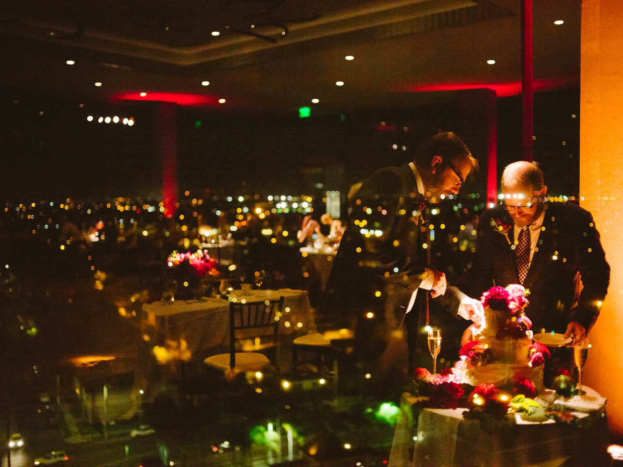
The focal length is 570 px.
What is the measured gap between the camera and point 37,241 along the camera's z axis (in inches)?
494

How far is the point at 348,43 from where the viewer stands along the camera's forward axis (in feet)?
23.6

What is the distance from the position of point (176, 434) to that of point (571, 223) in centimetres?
260

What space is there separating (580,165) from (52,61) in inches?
307

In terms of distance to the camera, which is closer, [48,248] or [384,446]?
[384,446]

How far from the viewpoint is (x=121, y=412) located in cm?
394

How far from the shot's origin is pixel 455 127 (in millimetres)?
11051

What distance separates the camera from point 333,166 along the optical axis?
1721 centimetres

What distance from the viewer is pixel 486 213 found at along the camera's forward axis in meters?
2.41

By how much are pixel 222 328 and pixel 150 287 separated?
5.02 metres

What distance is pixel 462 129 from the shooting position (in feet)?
34.4

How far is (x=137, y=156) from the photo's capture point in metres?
13.4

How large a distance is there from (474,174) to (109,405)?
556 cm

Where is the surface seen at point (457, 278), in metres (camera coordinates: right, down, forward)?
(1.99, 0.62, 7.85)

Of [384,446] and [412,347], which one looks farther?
[384,446]

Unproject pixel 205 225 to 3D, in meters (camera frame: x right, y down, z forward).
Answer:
(-2.17, -0.17, 11.72)

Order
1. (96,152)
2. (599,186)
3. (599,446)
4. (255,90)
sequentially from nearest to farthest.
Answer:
(599,446), (599,186), (255,90), (96,152)

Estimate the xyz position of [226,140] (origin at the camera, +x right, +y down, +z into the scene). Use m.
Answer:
(-2.35, -2.60, 15.93)

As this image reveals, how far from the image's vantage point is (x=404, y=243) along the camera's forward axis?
2048 millimetres

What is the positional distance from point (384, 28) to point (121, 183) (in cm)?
887

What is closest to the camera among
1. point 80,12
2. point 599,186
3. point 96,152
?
point 599,186

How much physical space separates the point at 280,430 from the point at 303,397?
0.69 meters

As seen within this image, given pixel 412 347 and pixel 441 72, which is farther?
pixel 441 72
